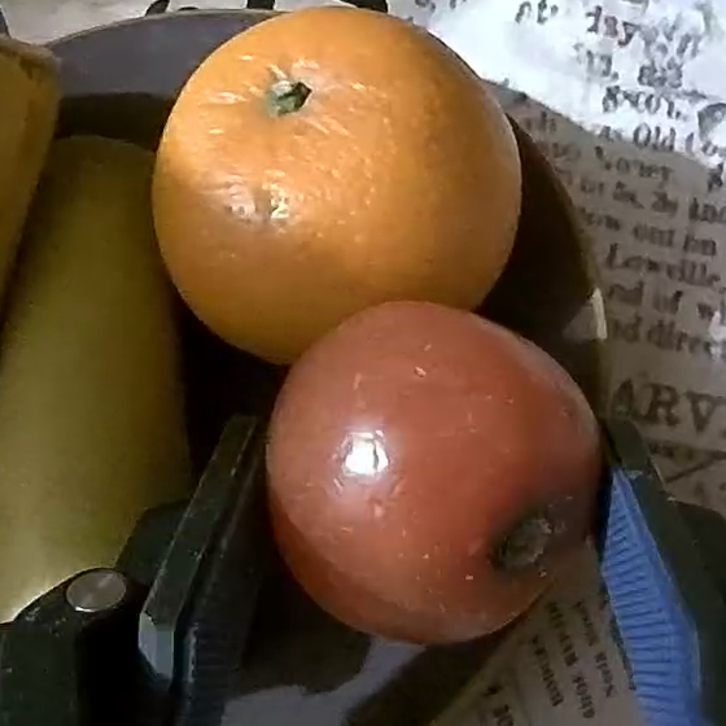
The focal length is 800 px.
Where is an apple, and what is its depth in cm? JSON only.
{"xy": [429, 449], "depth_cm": 9.2}
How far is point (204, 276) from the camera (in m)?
0.13
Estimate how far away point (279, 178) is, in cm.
12.2
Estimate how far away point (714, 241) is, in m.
0.19
